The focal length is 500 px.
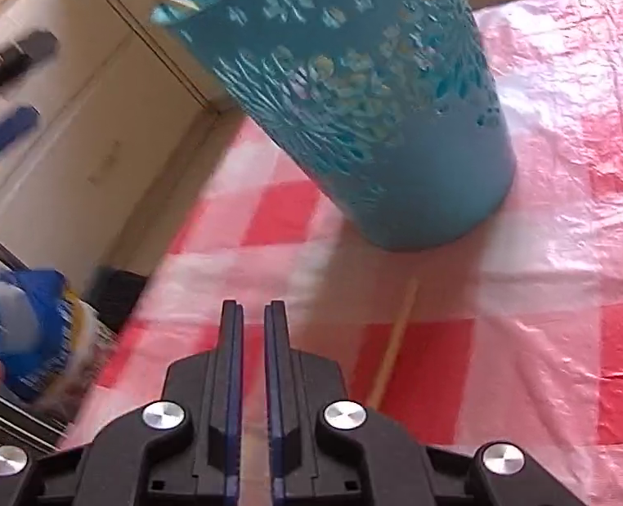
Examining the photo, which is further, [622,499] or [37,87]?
[37,87]

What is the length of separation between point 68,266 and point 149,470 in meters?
1.28

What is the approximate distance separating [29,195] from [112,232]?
267 millimetres

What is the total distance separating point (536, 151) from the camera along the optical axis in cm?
24.7

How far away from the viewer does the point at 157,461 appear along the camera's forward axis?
0.07 meters

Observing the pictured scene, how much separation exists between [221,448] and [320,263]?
0.22m

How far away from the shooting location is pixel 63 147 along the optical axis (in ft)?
3.90

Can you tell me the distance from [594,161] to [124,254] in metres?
1.31

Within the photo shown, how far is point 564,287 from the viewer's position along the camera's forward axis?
0.640 feet

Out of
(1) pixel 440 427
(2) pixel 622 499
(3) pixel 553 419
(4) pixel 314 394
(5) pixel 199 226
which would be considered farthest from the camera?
(5) pixel 199 226

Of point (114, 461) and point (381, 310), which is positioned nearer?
point (114, 461)

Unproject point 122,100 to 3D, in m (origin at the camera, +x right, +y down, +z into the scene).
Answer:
(-0.546, -0.436, 1.337)

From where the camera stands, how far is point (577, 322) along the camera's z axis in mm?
183

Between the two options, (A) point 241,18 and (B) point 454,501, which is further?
(A) point 241,18

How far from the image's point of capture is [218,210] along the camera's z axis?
14.94 inches

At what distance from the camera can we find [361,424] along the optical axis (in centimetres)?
8.0

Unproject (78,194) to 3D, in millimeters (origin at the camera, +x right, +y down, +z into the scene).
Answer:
(-613, -145, 1224)

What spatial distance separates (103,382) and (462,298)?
0.795ft

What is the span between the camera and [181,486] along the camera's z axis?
66 millimetres

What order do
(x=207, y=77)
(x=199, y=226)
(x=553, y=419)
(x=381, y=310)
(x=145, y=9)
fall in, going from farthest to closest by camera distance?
(x=207, y=77) > (x=145, y=9) > (x=199, y=226) > (x=381, y=310) > (x=553, y=419)

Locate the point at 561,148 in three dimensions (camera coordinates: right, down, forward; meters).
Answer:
(0.133, -0.051, 0.237)

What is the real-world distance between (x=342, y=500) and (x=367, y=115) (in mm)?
147

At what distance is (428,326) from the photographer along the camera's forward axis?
224 millimetres
